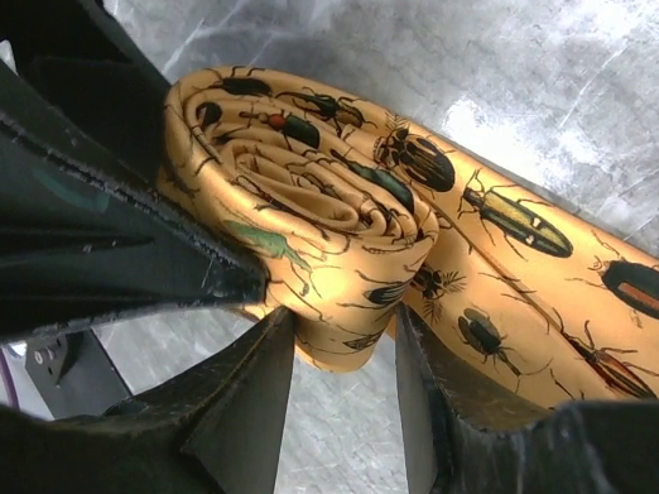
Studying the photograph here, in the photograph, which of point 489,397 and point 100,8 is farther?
point 100,8

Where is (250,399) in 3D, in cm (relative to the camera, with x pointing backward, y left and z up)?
(-9.4, 1.5, -2.9)

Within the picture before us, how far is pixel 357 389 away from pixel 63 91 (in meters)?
0.140

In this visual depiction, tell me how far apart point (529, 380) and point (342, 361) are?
0.054m

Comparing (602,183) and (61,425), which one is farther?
(602,183)

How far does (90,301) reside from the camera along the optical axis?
5.29 inches

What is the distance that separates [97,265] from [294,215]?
54 millimetres

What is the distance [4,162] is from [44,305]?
3.9 centimetres

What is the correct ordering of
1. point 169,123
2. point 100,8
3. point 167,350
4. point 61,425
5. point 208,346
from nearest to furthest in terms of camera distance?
point 61,425 < point 169,123 < point 100,8 < point 208,346 < point 167,350

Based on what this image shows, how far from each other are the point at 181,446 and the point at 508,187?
10.2 cm

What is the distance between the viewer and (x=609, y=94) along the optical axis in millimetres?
113

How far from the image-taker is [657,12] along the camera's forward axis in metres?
0.104

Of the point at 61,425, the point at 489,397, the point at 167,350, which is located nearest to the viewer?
the point at 61,425

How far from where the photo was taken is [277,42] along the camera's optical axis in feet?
0.577

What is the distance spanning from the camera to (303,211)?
5.09 inches

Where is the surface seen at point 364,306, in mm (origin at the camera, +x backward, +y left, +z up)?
(-132, -9, -16)

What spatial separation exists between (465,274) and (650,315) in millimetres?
48

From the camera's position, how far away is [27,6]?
0.139m

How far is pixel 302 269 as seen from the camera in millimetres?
131

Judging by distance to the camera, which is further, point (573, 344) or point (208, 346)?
point (208, 346)

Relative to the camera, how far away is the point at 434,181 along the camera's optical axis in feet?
0.466

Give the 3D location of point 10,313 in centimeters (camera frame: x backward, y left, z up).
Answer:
(-12.8, 8.0, -1.7)

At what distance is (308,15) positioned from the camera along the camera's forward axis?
6.48 inches
